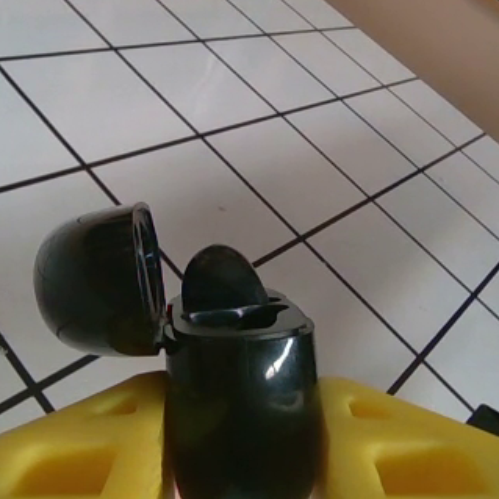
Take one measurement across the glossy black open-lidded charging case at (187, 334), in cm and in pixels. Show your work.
Actual size ≈ 4.6 cm
Edges: (95, 213), (309, 492)
Size in the image = √((309 - 95)² + (492 - 213)²) = 352 px
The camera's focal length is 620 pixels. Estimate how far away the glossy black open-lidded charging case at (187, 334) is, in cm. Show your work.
Distance = focal length × actual size / size in the image = 620 × 4.6 / 352 = 8.1 cm
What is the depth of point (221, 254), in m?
0.09
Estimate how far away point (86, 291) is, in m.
0.08
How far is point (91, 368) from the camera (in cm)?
26.2
